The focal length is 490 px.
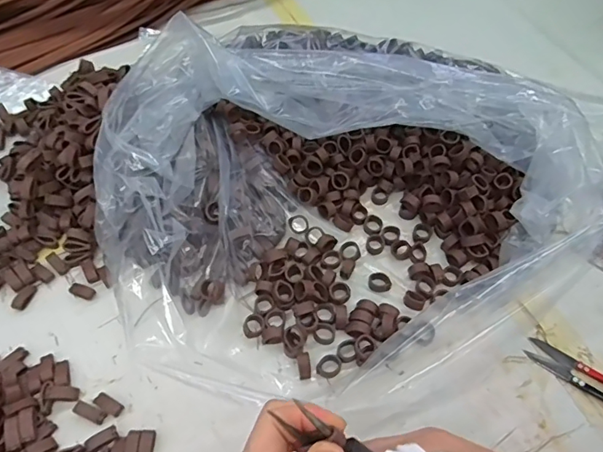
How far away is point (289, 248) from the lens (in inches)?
17.46

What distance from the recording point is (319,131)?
406 millimetres

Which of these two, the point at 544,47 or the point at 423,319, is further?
the point at 544,47

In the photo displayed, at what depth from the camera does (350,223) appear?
47.1 cm

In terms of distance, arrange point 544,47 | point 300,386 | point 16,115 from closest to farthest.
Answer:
1. point 300,386
2. point 16,115
3. point 544,47

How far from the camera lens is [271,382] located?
1.263 feet

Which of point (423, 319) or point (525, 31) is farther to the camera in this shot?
point (525, 31)

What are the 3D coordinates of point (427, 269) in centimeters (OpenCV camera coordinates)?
(11.3, 3.9, 43.2)

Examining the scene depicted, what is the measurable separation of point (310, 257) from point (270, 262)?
0.118ft

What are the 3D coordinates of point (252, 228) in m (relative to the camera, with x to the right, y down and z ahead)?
(-0.045, 0.002, 0.450)

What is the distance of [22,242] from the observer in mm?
446

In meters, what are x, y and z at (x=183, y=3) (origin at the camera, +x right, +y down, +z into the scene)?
(-0.152, -0.288, 0.640)

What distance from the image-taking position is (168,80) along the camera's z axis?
415mm

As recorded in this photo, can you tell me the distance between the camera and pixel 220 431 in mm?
365

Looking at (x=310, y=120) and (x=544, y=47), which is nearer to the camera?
(x=310, y=120)

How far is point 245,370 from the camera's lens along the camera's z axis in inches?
15.34

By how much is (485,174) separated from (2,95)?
1.735ft

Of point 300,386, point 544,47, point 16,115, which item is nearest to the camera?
point 300,386

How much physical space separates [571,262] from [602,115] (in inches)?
9.22

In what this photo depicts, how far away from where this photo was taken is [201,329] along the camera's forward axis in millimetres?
414

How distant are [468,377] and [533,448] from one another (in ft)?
0.214

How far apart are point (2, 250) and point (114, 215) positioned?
0.420 feet

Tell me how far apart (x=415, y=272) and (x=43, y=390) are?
0.316 m
